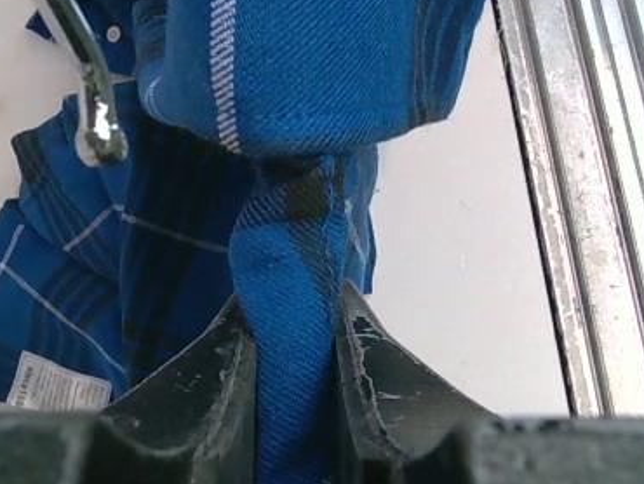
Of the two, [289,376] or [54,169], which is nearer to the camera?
[289,376]

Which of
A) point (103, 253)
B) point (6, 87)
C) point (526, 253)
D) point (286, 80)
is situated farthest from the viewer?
point (6, 87)

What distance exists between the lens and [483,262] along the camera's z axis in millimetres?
398

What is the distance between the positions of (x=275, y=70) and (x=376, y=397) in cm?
4.7

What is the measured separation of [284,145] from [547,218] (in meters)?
0.324

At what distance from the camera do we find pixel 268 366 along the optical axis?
0.109m

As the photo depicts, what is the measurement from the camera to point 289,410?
0.355 feet

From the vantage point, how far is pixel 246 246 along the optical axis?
0.360ft

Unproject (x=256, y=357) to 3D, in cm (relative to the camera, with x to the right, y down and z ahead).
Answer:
(-1.0, 1.8, 10.6)

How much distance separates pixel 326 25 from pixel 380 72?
13mm

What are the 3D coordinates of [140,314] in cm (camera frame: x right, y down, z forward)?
(-8.0, 3.1, 29.6)

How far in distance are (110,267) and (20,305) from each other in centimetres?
7.2

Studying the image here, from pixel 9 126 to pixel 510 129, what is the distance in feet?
1.164

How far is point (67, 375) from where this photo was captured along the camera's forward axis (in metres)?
0.396

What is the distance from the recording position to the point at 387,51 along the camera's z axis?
0.107 meters

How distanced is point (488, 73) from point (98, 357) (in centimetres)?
28.6

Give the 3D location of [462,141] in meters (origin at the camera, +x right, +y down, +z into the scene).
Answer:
(0.086, -0.061, 0.415)

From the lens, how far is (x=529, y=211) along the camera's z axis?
15.67 inches

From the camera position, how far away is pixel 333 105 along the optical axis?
103 mm

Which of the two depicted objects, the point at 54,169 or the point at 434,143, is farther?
the point at 434,143

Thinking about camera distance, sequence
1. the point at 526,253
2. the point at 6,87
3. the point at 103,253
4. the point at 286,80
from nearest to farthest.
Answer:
1. the point at 286,80
2. the point at 103,253
3. the point at 526,253
4. the point at 6,87

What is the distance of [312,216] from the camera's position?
10.9 centimetres
